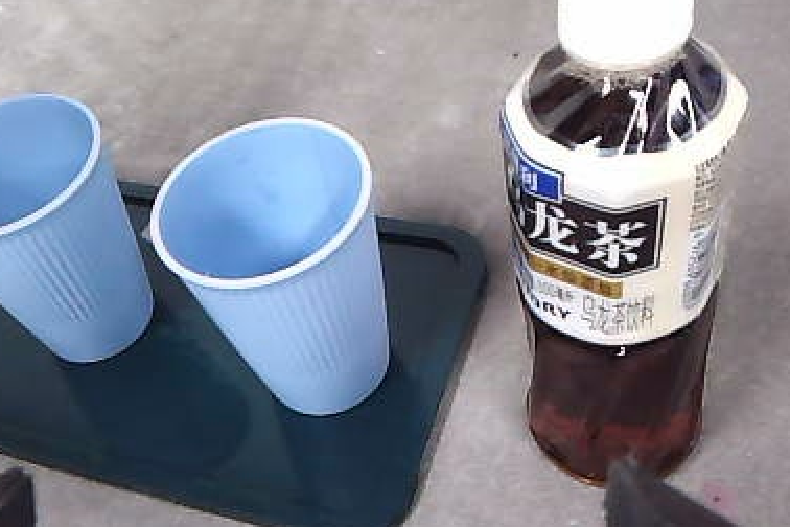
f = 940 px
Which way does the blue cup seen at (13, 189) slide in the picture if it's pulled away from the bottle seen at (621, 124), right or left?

left

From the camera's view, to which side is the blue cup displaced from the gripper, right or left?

left

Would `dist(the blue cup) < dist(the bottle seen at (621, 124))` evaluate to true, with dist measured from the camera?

no

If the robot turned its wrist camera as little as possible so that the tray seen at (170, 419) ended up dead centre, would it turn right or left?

left

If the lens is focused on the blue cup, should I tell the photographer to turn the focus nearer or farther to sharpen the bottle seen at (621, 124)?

nearer

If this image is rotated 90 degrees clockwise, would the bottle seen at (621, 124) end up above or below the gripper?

below

